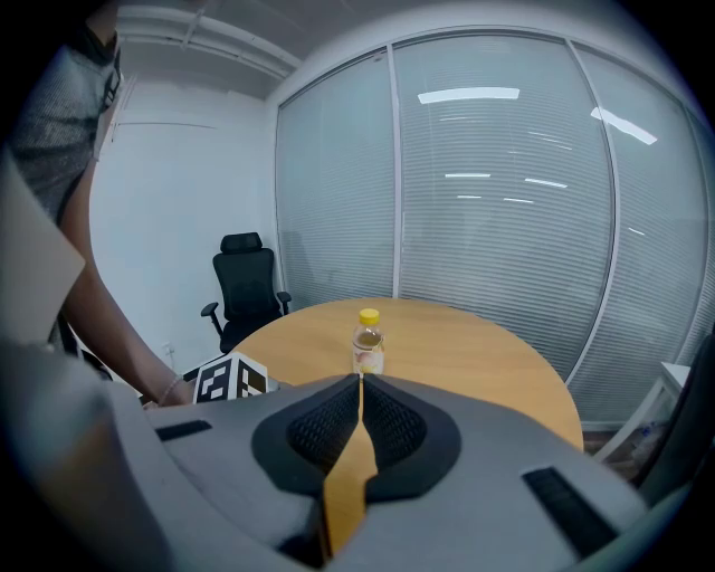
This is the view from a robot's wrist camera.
[request] Tell me how far into the scene the spot at pixel [408, 226] sits, measured from the camera.
[reply] about 0.817 meters
[request] What's the distance from my viewpoint to the spot at pixel [234, 307]?
[reply] about 1.207 meters
[request] From the viewpoint of this shot, is the spot at pixel [329, 139] under 0.4 meters away?
[reply] no
[request] Tell me: the spot at pixel [297, 289] or the spot at pixel [472, 361], which is nearer the camera?
[reply] the spot at pixel [472, 361]
[request] depth from camera for the spot at pixel [399, 272]
[reply] about 0.897 meters
[request] The spot at pixel [448, 203] is how far from the camera?
[reply] about 0.690 meters
